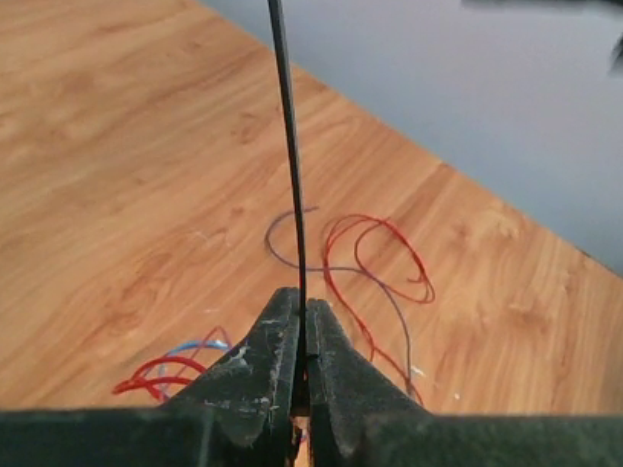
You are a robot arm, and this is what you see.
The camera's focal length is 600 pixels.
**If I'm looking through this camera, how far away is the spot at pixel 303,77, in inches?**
27.4 in or so.

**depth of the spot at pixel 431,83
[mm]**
I'd estimate 719 mm.

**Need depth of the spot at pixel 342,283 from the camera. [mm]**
About 484 mm from the camera.

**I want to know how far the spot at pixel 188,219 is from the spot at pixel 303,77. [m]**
About 0.297 m.

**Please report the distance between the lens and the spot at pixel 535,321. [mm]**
Roughly 541 mm.

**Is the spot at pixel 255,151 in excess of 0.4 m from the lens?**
Yes

